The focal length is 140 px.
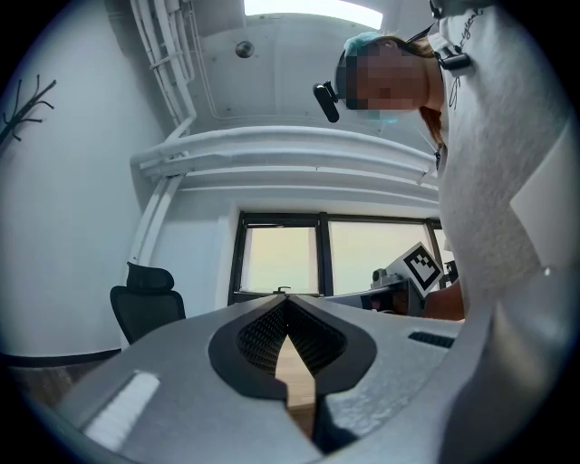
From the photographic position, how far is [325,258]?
1298 mm

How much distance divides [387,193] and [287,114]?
177.1 centimetres

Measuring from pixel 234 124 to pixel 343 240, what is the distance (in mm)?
2194

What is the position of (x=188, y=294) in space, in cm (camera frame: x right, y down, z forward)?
(-80.4, 54.3, 91.2)

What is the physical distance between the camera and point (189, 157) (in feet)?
3.382

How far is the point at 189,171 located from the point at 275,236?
43.22 inches

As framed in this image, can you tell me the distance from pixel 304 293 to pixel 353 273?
0.571 meters

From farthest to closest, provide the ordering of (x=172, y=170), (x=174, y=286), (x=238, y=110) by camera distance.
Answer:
(x=238, y=110)
(x=172, y=170)
(x=174, y=286)

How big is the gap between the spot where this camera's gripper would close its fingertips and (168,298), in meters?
1.001

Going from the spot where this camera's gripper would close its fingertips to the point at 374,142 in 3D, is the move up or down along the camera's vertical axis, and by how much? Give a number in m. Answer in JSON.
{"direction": "up", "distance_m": 0.723}

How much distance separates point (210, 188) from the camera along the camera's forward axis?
1.333m

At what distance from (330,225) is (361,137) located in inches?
37.63

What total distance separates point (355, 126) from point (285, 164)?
1570 millimetres

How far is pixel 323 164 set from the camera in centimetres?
109.9

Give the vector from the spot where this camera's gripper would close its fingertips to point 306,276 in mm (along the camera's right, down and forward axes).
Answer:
(186, 440, 1211)

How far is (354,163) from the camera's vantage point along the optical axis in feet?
3.502

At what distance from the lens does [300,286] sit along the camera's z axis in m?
1.283

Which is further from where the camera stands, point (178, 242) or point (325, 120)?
point (325, 120)

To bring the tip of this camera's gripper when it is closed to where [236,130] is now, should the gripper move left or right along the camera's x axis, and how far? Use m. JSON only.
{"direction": "left", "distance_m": 0.383}

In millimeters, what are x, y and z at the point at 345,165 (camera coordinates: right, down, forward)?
(515, -553, 1093)

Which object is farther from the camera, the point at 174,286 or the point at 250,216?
the point at 250,216

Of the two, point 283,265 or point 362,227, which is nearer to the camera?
point 283,265

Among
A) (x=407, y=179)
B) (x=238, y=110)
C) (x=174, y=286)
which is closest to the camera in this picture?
(x=174, y=286)

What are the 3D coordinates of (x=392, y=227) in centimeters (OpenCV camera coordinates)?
(137.8, 0.1, 153.0)

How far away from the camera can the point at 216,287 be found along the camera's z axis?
94.1 cm

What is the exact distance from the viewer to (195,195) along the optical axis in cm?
130.0

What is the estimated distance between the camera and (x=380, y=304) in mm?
151
